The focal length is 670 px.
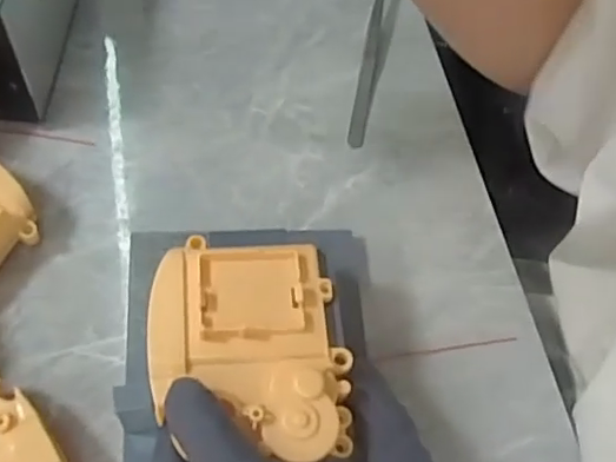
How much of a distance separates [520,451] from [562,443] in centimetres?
2.0

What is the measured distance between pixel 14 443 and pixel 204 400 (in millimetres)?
86

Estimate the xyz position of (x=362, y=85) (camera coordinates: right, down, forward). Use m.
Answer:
(0.030, -0.082, 0.386)

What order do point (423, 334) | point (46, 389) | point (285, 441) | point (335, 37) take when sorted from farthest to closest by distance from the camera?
point (335, 37) > point (423, 334) > point (46, 389) > point (285, 441)

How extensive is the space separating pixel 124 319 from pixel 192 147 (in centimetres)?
10.2

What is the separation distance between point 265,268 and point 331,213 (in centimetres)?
9.1

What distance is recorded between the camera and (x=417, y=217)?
35.3 centimetres

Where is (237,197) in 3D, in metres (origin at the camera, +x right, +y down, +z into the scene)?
(-0.037, -0.017, 0.347)

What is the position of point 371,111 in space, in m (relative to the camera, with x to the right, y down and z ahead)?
(0.035, -0.066, 0.381)

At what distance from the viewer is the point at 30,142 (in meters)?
0.347

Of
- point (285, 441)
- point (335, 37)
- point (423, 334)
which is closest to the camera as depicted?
point (285, 441)

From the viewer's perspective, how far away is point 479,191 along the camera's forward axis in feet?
1.192

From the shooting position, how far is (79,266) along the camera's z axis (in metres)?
0.318

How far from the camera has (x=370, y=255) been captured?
1.112ft

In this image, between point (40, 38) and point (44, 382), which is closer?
point (44, 382)

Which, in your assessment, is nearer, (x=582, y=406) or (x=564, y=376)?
(x=582, y=406)

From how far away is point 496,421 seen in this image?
30.6cm

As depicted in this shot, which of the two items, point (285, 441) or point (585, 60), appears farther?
point (585, 60)

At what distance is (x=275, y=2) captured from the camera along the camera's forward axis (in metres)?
0.414

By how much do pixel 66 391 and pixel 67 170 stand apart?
118mm

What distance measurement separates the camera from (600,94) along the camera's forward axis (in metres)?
0.289

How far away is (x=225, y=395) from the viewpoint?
24.0 cm

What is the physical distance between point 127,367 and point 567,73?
9.09 inches
